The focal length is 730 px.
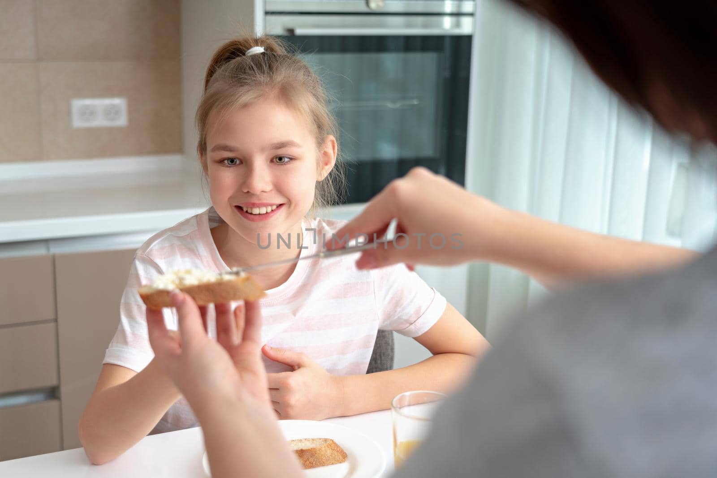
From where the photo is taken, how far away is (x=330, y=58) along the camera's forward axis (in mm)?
2139

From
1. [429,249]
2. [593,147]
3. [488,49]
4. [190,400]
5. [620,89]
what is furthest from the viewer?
[488,49]

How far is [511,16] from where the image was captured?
6.37 feet

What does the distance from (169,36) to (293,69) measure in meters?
1.33

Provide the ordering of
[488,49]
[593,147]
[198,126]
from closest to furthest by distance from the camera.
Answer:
[198,126]
[593,147]
[488,49]

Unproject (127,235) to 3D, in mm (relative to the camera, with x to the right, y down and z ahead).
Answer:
(-632, -9, 1988)

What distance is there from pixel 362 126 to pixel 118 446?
1.47 m

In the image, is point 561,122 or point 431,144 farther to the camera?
point 431,144

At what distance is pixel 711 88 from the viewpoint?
1.16 ft

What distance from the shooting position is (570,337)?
328mm

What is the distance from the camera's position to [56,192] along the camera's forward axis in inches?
87.0

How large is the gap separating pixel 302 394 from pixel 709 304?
0.82 m

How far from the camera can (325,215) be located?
2141 mm

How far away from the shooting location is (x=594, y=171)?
1.88 m

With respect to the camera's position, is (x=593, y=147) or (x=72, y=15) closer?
(x=593, y=147)

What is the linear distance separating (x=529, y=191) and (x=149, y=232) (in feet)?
3.62

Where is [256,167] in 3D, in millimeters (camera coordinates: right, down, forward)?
(-179, -126, 1282)

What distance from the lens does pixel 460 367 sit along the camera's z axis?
4.26 ft

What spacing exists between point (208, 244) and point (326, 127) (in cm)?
33

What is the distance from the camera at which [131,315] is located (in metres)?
1.19

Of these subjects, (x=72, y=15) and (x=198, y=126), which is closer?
(x=198, y=126)

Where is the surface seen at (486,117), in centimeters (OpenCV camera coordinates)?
(41, -39, 233)

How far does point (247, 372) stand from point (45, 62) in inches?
81.5
